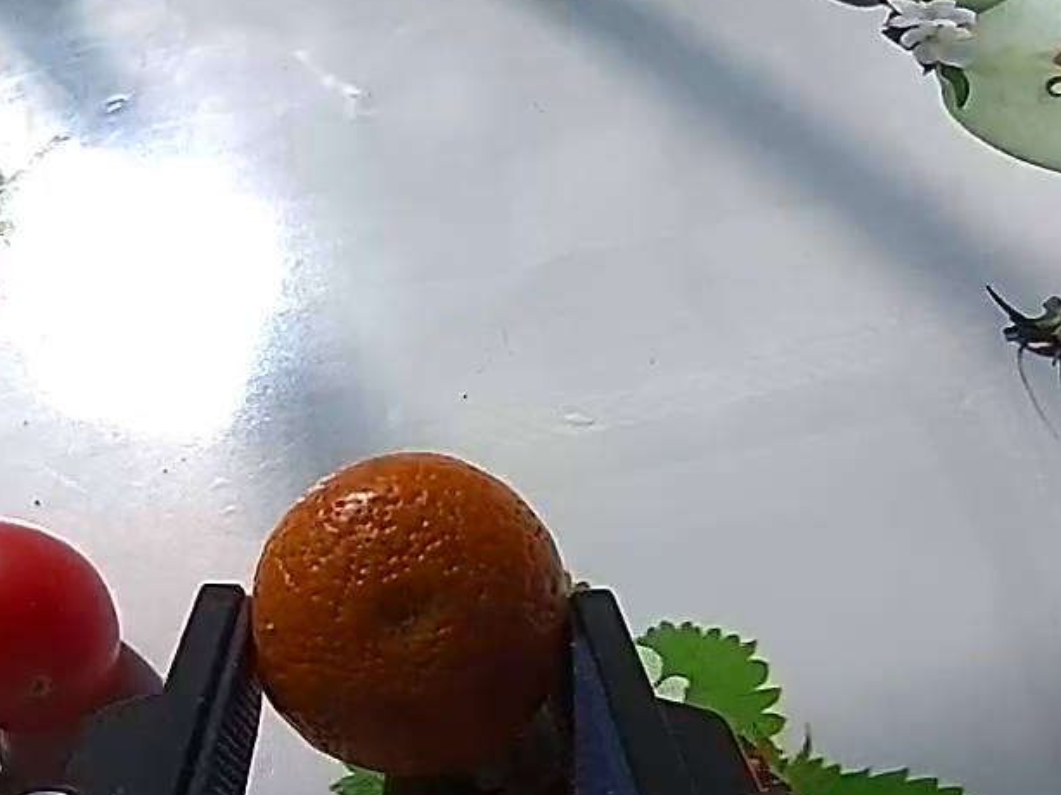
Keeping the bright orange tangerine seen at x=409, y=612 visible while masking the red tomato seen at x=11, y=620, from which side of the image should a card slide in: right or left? Left.
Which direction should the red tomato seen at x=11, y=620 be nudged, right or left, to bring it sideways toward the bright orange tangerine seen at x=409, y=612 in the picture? Right.
